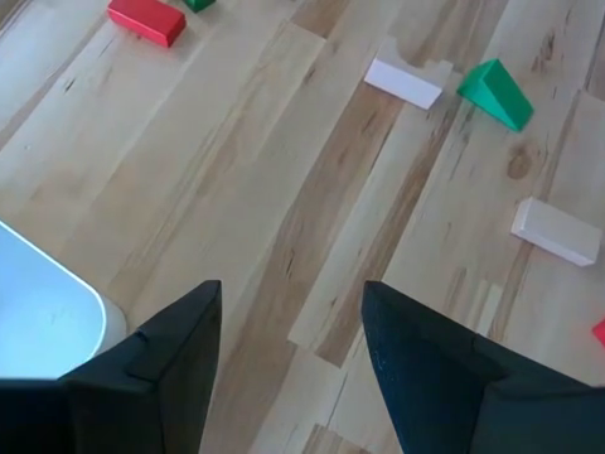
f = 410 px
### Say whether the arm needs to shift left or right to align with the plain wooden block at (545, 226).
Right

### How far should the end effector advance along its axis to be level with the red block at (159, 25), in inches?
11.3 in

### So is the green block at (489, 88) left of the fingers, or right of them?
Right

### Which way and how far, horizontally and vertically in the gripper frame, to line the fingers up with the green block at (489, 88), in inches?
7.1 in right, 2.0 in up

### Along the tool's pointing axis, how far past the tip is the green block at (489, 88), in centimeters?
26.4 cm

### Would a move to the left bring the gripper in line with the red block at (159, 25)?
Yes

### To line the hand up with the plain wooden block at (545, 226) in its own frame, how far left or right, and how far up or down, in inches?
8.3 in right, 1.9 in down

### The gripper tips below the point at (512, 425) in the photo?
No

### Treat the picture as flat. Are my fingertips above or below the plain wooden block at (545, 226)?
Below

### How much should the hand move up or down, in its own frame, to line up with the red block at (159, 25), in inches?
4.0 in up

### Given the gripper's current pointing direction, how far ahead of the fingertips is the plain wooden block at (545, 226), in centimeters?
20.1 cm

